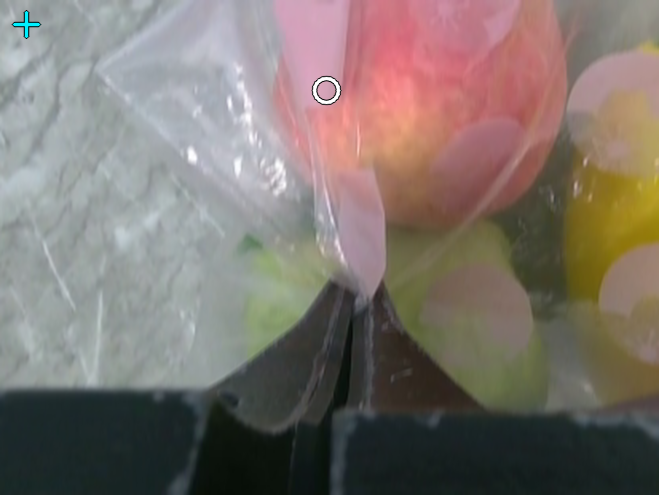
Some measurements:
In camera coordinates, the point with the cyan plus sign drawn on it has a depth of 24.1 cm.
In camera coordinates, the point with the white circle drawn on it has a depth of 14.8 cm.
